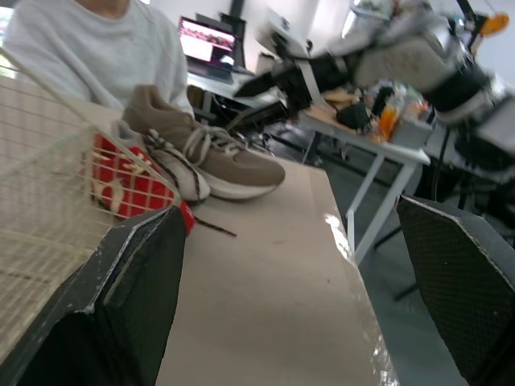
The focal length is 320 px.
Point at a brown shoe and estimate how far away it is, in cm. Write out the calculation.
Pixel: (236, 174)
Edges: (129, 106), (267, 192)
Apparent span = sqrt((267 - 129)^2 + (192 - 106)^2) = 163 px
Physical span: about 21.8 cm
Depth = focal length * physical span / apparent span = 320 * 21.8 / 163 = 42.8 cm
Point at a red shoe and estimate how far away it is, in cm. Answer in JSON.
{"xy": [124, 186], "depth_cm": 33.1}
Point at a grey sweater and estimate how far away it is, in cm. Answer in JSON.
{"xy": [93, 58], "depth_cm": 72.0}
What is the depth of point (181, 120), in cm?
42.6
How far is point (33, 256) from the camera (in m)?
0.257
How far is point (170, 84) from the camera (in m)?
0.904
